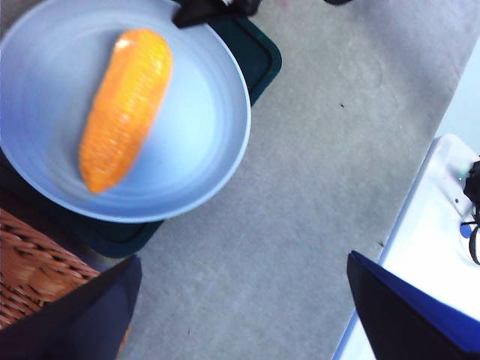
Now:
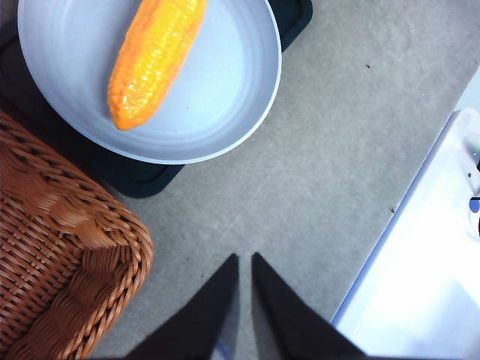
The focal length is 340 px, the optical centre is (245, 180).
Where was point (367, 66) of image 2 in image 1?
[341, 105]
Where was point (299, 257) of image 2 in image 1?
[289, 302]
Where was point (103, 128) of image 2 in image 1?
[80, 192]
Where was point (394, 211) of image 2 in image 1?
[383, 244]
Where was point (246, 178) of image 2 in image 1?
[228, 226]
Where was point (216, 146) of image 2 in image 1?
[193, 199]
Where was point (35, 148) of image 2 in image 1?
[8, 224]
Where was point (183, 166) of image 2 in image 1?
[163, 221]
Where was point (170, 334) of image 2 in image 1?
on the gripper
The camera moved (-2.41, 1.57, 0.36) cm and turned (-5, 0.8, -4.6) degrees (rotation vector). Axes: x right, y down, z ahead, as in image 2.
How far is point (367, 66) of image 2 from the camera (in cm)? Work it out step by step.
Same point in image 1: (341, 105)
Lens distortion: small
Without the rotation = (341, 105) rotated by (5, -0.8, 4.6) degrees = (345, 82)
Disparity in x = 345 - 367 = -22 px
Pixels from centre = 345 - 245 = 100 px
Depth = (focal length × move right - pixels from centre × move ahead) / disparity = (340 × (-2.41) - 100 × 0.36) / (-22) = (-819.4 - 36) / (-22) = -855.4 / (-22) = 38.9 cm
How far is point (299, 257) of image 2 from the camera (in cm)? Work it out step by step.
Same point in image 1: (289, 302)
Lens distortion: small
Without the rotation = (289, 302) rotated by (5, -0.8, 4.6) degrees = (275, 272)
Disparity in x = 275 - 299 = -24 px
Pixels from centre = 275 - 245 = 30 px
Depth = (focal length × move right - pixels from centre × move ahead) / disparity = (340 × (-2.41) - 30 × 0.36) / (-24) = (-819.4 - 10.8) / (-24) = -830.2 / (-24) = 34.6 cm
